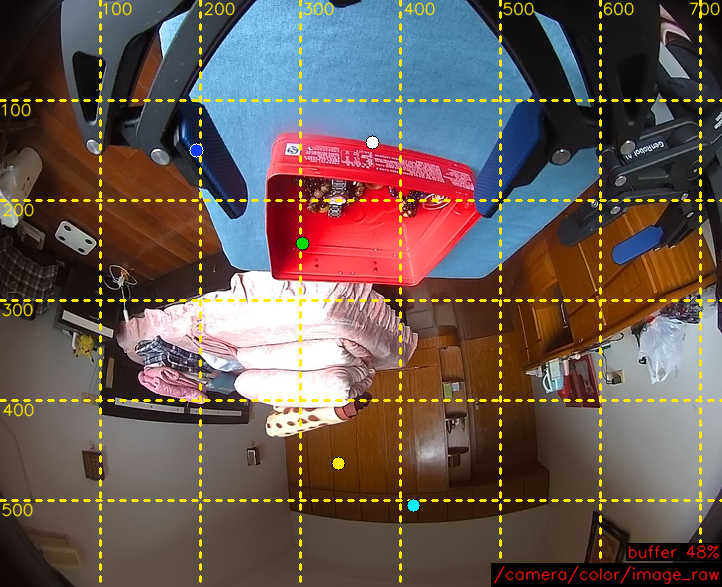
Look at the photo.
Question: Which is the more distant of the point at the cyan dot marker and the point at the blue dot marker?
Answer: The point at the cyan dot marker is more distant.

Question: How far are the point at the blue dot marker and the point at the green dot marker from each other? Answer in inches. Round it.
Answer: I get 16 in.

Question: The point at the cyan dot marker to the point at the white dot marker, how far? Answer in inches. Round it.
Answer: roughly 155 in

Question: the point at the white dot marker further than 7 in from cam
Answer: Yes

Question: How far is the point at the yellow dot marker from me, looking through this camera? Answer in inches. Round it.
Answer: Looks like 130 in.

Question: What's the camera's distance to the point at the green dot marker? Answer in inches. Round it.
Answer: Roughly 18 in from the viewpoint.

